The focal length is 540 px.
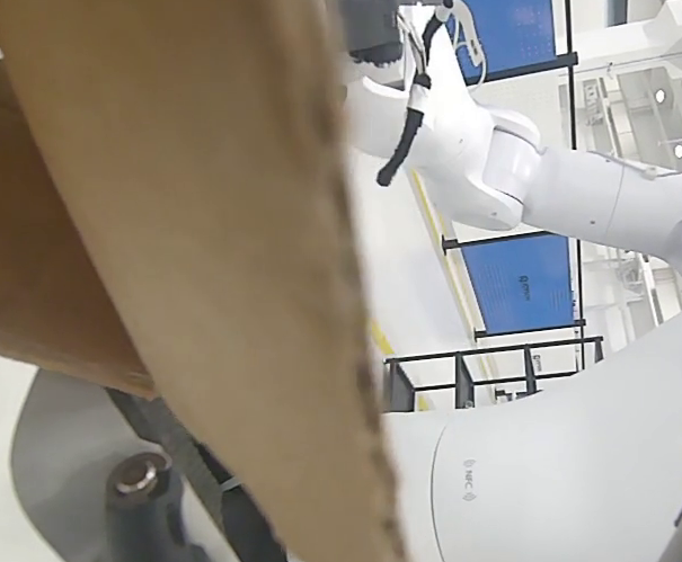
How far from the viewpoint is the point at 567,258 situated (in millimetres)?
3715

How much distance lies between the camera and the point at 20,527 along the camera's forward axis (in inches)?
12.07

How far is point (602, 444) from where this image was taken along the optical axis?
0.395 m

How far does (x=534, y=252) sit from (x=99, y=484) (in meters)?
3.989

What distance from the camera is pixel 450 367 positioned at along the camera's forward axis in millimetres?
3167

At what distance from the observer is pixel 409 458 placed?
52.6 centimetres

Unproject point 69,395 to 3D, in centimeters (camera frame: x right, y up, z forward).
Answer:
(-4.5, -1.9, 9.6)

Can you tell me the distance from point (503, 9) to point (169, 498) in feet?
11.073

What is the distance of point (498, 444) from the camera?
47.1cm

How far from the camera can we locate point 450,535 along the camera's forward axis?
461mm

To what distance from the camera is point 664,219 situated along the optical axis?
491 mm

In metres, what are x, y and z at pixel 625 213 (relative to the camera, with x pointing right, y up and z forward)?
(0.279, 0.070, 0.501)

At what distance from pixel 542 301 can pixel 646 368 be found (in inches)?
147.55

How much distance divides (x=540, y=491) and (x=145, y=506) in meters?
0.418

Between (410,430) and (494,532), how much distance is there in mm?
144

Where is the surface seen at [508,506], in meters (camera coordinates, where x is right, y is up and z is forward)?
(0.142, -0.194, 0.435)

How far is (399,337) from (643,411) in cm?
273.9

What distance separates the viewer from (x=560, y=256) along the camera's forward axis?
12.226 ft
